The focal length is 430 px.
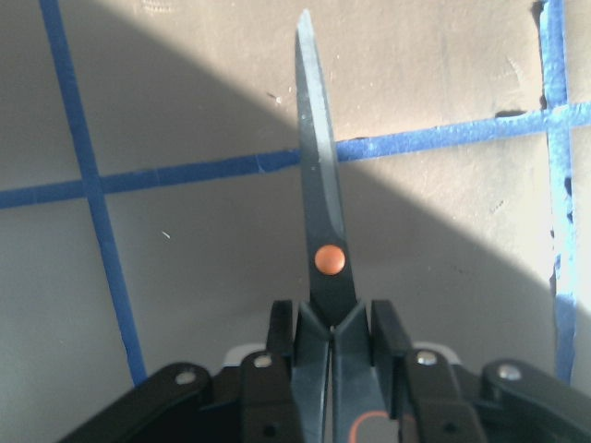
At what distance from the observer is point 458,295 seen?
0.741 ft

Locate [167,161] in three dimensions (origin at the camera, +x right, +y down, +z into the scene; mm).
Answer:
(-70, -30, 225)

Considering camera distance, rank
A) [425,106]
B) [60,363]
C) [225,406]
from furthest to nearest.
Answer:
[60,363] > [425,106] > [225,406]

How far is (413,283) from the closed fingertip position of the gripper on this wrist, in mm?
82

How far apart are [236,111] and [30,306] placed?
0.547 ft

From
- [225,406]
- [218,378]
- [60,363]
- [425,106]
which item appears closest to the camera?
[225,406]

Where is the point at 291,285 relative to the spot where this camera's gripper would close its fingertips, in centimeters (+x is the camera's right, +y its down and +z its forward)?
(-1.8, -0.3, 7.3)

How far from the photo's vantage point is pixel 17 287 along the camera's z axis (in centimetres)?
24.8

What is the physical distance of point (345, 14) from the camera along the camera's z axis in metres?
0.202

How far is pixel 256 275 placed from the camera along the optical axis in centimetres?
23.3

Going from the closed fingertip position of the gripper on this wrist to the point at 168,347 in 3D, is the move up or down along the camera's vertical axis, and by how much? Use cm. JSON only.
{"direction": "down", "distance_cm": 3.4}

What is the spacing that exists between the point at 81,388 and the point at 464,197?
9.60 inches

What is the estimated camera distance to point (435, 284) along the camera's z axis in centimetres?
22.6

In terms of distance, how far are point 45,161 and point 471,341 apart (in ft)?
0.814

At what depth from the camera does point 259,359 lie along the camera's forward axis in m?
0.113

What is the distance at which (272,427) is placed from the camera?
0.259 ft

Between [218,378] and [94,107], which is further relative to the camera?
[94,107]

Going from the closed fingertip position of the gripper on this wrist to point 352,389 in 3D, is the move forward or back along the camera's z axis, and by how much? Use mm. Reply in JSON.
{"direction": "back", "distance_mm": 19}

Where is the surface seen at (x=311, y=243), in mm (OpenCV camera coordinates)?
(3, 8, 145)

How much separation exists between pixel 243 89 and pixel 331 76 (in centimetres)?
4.4

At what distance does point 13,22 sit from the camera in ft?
0.712

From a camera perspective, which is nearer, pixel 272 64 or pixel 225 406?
pixel 225 406

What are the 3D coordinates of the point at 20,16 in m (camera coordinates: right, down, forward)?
(-0.142, -0.103, 0.216)

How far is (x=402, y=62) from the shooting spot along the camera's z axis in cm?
20.5

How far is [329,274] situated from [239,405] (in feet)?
0.213

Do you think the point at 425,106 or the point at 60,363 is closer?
the point at 425,106

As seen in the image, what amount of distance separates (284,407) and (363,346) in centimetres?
6.1
